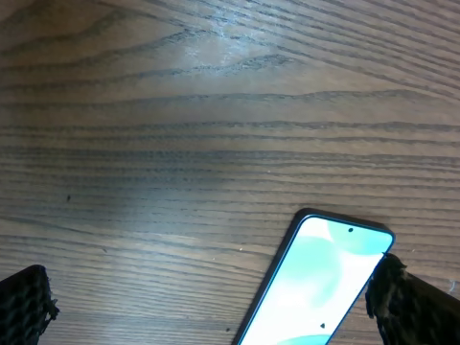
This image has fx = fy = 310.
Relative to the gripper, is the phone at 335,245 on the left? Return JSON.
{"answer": false}
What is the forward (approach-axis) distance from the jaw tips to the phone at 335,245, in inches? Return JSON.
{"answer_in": 3.8}
